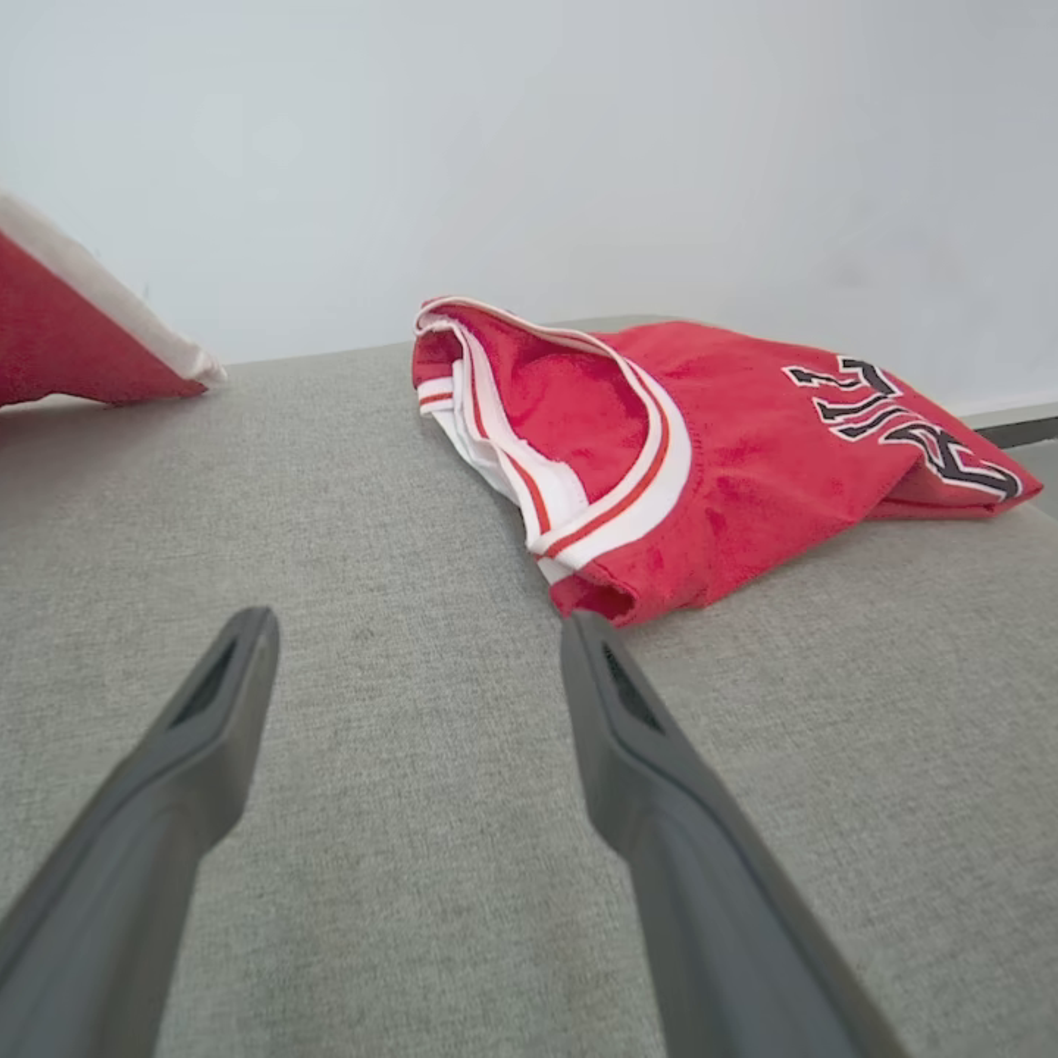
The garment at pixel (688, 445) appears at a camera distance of 251 mm.
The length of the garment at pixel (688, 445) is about 210 mm.
